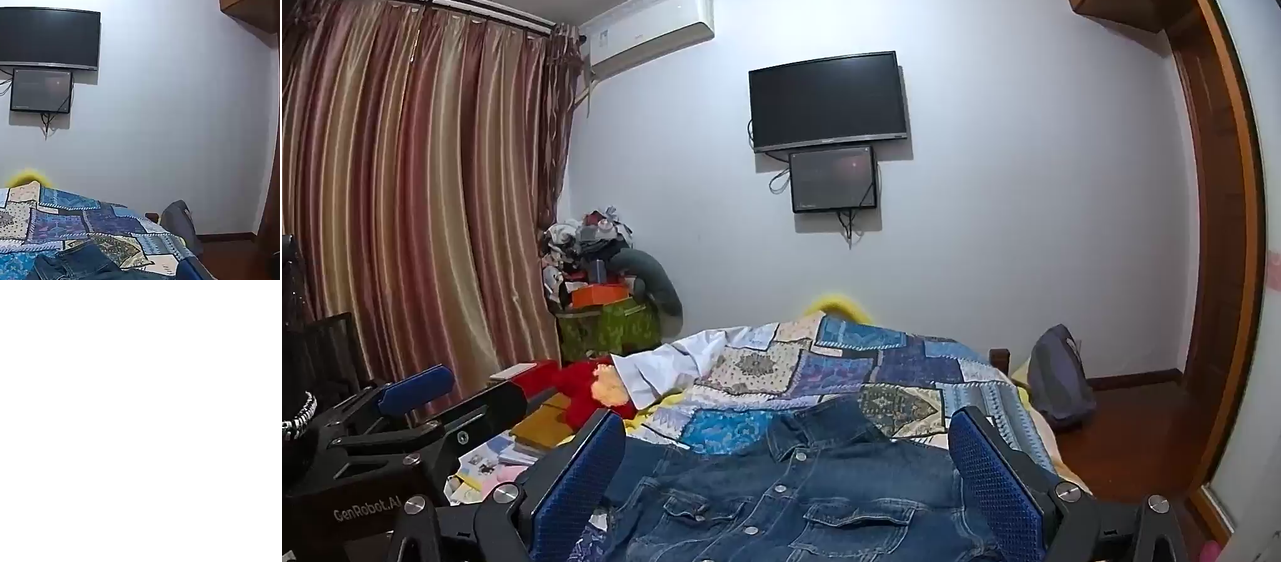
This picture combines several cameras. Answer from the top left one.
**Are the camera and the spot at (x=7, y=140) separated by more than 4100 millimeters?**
no

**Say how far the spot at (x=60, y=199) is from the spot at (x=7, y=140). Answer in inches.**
35.1 inches

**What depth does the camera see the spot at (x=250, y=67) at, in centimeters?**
234.4 centimeters

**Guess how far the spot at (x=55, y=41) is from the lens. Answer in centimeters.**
168.7 centimeters

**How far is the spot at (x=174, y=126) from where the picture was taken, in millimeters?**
2087 millimeters

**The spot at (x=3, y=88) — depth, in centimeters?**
164.6 centimeters

